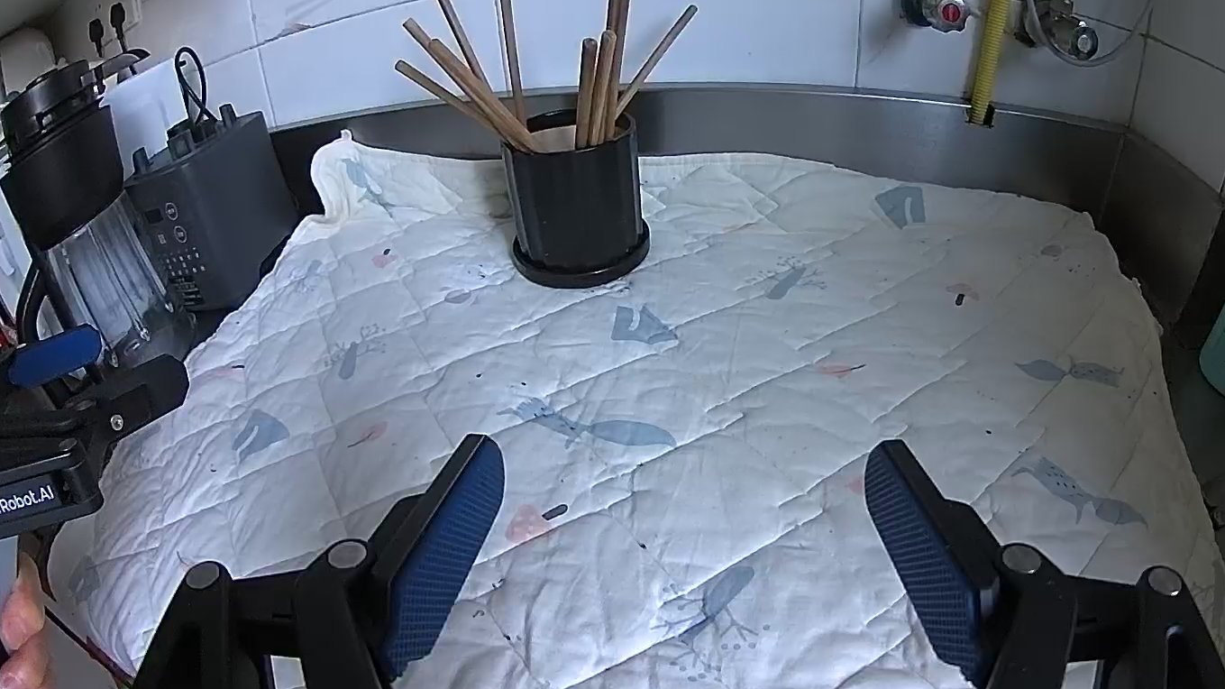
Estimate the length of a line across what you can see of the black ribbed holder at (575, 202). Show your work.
Real size ~ 9.8 cm
Edges: (513, 212), (639, 196)
Size in the image = sqrt((639 - 513)**2 + (212 - 196)**2) = 127 px
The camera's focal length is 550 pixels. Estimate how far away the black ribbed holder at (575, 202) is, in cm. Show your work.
Distance = focal length * real size / size in the image = 550 * 9.8 / 127 = 42.4 cm
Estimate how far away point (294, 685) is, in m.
0.161
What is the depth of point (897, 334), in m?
0.363
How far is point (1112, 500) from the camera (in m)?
0.229
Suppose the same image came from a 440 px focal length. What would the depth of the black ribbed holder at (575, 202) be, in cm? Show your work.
Distance = focal length * real size / size in the image = 440 * 9.8 / 127 = 34.0 cm
